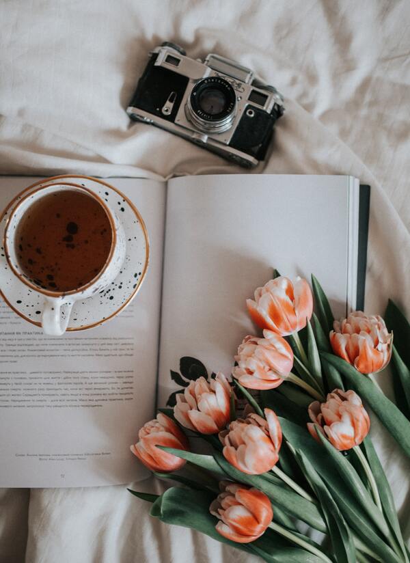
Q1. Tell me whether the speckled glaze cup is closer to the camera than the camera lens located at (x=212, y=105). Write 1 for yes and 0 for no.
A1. 1

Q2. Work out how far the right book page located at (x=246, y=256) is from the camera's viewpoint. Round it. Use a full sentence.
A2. The right book page located at (x=246, y=256) appears at a camera distance of 60 cm.

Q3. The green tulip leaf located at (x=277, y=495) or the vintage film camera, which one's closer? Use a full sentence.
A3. Of the vintage film camera and the green tulip leaf located at (x=277, y=495), the one in front from the camera's view is the green tulip leaf.

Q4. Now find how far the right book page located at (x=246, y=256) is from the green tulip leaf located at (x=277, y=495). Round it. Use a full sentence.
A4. Taking depth into account, the green tulip leaf located at (x=277, y=495) and the right book page located at (x=246, y=256) are 22 cm apart.

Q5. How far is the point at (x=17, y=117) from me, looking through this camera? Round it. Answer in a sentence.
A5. The distance from the camera to the point at (x=17, y=117) comes out to 63 cm.

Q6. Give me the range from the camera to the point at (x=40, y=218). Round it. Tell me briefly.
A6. The point at (x=40, y=218) is at a depth of 56 cm.

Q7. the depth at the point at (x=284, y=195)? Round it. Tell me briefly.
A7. The point at (x=284, y=195) is at a depth of 61 cm.

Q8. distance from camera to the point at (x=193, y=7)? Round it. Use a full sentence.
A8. The distance from the camera to the point at (x=193, y=7) is 64 cm.

